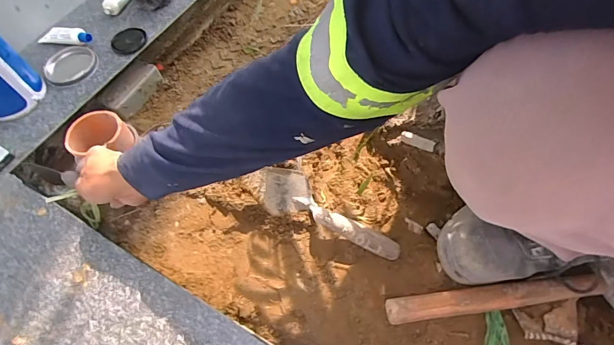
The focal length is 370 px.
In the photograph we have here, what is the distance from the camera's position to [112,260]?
46.6cm

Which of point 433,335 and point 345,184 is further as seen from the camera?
point 345,184

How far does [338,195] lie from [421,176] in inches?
5.12

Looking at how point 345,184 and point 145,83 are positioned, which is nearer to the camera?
point 345,184

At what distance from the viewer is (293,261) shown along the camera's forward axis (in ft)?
1.805

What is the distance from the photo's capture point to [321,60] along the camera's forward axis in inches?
9.62

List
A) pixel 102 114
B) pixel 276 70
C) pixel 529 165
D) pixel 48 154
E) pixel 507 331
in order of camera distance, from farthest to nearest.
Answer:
pixel 48 154 > pixel 102 114 > pixel 507 331 > pixel 276 70 > pixel 529 165

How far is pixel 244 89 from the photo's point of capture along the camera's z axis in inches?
12.16

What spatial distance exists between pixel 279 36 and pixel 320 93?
0.622 meters

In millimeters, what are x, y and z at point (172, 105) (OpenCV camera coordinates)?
(-260, -129, 711)

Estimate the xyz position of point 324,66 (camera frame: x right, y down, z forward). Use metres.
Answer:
(0.011, -0.069, 0.240)

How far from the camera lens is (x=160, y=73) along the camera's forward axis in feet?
2.442

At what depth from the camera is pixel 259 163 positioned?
35.8cm

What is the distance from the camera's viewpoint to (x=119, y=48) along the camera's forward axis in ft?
2.194

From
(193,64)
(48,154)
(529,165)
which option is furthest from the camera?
(193,64)

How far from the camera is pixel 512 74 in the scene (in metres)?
0.168

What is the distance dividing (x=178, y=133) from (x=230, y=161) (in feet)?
0.210

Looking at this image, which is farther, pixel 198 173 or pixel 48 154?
pixel 48 154

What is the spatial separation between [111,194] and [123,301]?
12.9cm

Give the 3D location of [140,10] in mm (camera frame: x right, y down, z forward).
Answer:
(-326, -316, 719)

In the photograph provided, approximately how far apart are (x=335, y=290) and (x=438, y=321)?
14.0 cm

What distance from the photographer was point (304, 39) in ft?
0.864

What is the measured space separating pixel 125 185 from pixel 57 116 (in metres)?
0.284
